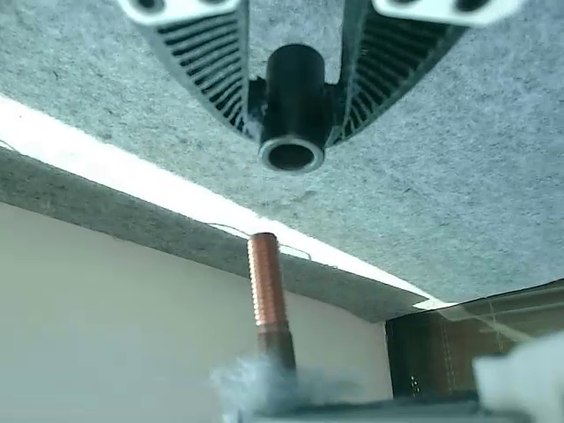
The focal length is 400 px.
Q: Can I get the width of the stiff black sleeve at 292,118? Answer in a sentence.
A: The estimated width of the stiff black sleeve at 292,118 is 1.9 centimeters.
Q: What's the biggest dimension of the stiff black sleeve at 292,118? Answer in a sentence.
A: The span of the stiff black sleeve at 292,118 along its longest direction is 3.9 centimeters.
